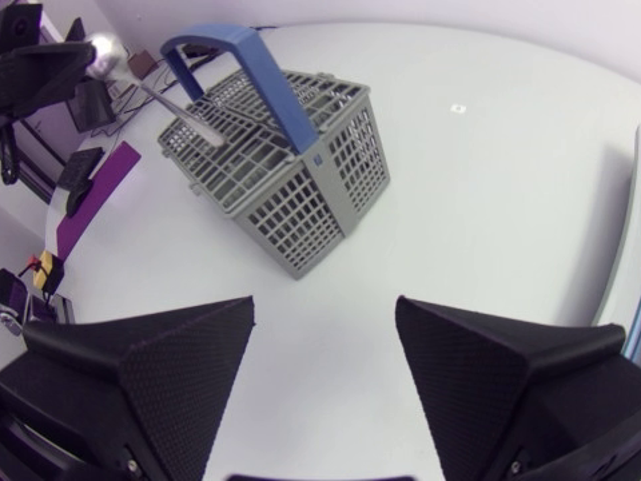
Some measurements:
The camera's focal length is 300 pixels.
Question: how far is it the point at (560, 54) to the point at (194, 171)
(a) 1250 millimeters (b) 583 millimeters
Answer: (b) 583 millimeters

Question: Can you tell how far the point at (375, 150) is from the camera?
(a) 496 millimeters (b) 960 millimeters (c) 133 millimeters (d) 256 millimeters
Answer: (d) 256 millimeters

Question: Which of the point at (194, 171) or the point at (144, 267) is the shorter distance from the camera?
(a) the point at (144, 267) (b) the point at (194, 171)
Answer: (b) the point at (194, 171)

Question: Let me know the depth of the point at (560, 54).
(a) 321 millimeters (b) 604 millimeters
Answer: (a) 321 millimeters

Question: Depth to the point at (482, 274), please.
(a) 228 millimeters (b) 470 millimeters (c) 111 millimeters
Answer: (a) 228 millimeters

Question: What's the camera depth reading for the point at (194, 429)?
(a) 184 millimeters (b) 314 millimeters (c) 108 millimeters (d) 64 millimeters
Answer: (d) 64 millimeters

